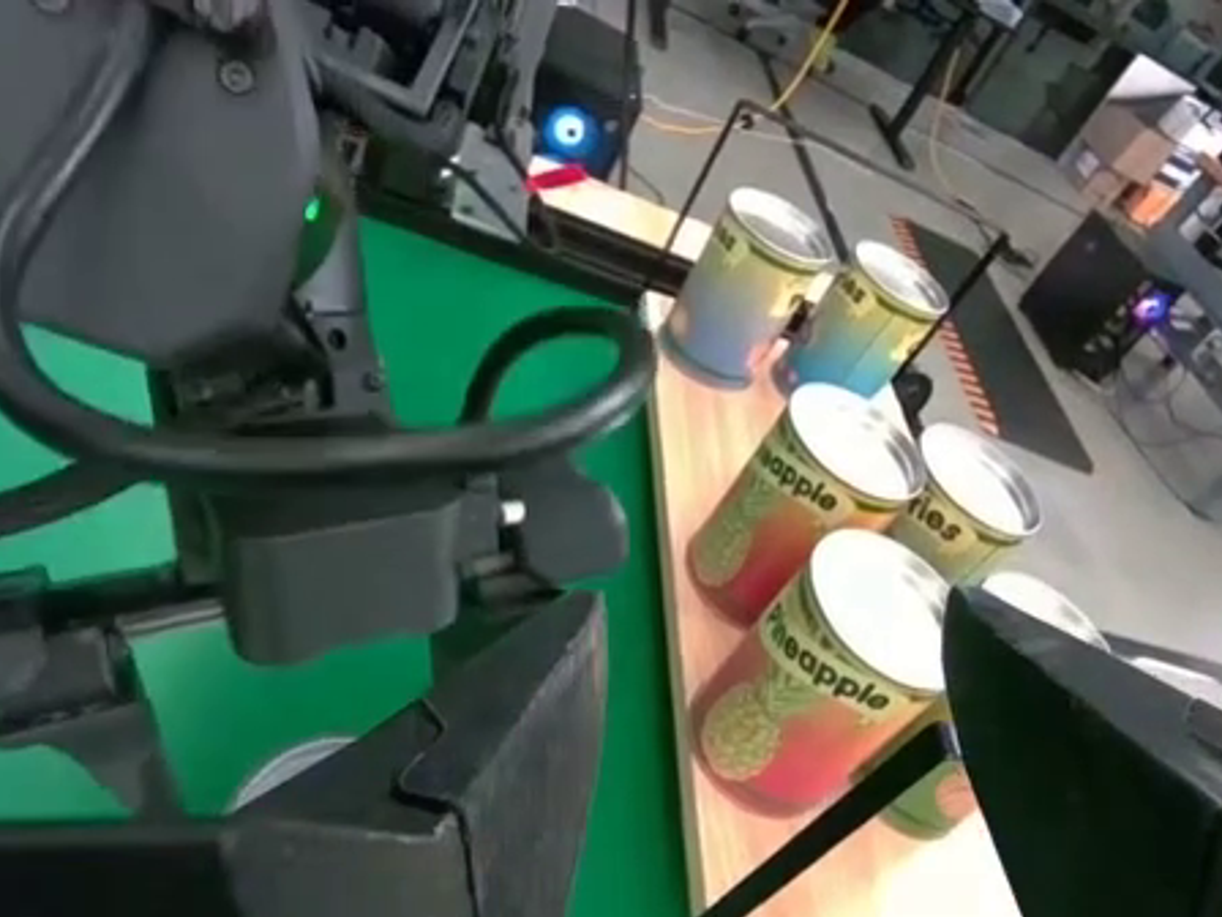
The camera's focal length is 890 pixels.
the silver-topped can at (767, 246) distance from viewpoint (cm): 48.6
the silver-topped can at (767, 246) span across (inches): 2.3
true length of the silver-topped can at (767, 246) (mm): 115
